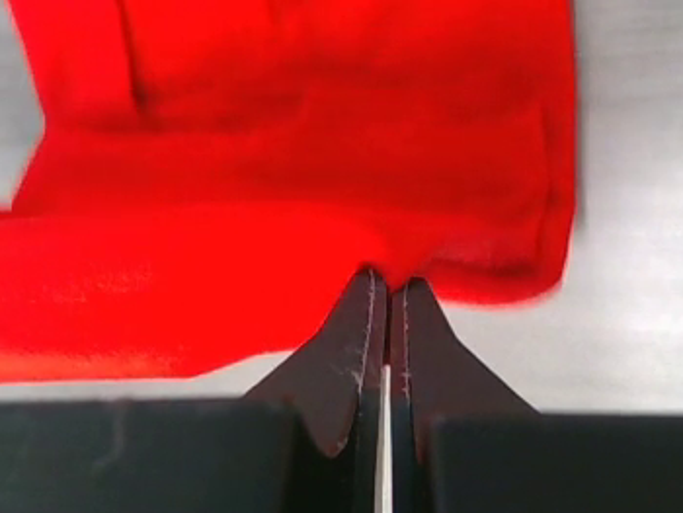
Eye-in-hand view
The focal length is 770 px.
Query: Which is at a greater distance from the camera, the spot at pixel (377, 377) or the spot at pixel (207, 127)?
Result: The spot at pixel (207, 127)
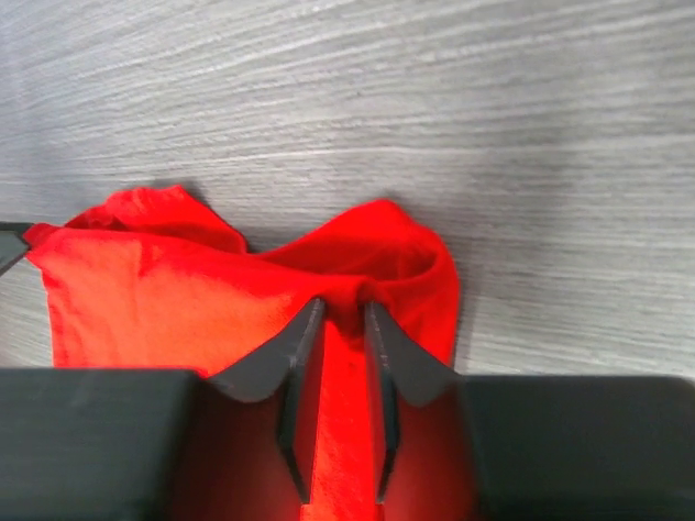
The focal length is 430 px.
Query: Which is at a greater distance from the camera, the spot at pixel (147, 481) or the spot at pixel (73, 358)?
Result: The spot at pixel (73, 358)
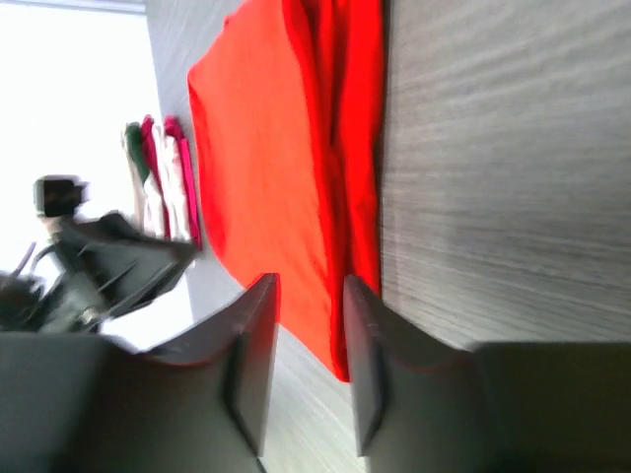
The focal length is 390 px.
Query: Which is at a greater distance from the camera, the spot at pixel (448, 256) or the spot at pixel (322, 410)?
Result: The spot at pixel (322, 410)
